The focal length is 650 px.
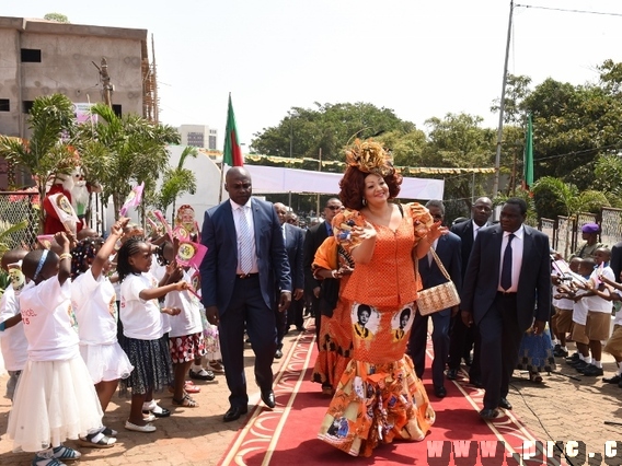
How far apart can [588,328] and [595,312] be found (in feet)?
0.76

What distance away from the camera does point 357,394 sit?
460 centimetres

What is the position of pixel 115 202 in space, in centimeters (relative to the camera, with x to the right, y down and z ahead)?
(-444, -68, 1455)

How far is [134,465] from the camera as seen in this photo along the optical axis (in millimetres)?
4476

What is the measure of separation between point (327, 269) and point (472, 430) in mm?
1759

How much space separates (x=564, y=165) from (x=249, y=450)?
2741 centimetres

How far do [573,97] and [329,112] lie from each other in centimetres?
4366

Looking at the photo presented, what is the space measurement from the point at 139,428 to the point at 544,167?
28.1 metres

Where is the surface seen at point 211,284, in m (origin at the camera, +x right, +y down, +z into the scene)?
(-0.84, 0.44, 5.47)

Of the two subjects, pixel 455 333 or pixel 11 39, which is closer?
pixel 455 333

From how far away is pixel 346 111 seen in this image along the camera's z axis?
236ft

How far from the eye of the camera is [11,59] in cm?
2592

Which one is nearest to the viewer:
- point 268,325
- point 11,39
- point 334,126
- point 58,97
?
point 268,325

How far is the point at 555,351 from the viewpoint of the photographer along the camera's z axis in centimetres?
942

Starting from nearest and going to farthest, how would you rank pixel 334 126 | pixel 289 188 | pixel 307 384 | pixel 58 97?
pixel 307 384 < pixel 58 97 < pixel 289 188 < pixel 334 126

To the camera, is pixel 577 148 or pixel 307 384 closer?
pixel 307 384

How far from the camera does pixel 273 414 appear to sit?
5634 mm

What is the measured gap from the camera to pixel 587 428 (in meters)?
5.68

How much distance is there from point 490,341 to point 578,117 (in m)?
26.3

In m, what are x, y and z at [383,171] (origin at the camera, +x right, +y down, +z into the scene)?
(0.53, -0.45, 4.70)

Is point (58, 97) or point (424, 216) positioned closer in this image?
point (424, 216)

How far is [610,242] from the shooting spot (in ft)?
43.0

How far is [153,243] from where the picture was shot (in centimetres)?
649
